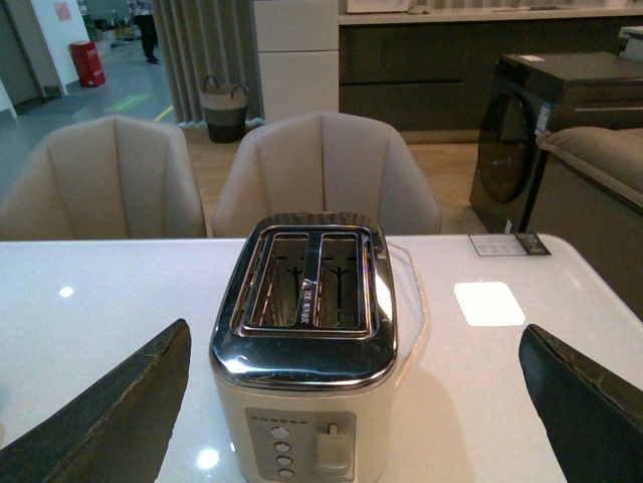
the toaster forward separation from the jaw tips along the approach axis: 15.3 cm
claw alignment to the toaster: left: 2.1 cm, then down: 14.8 cm
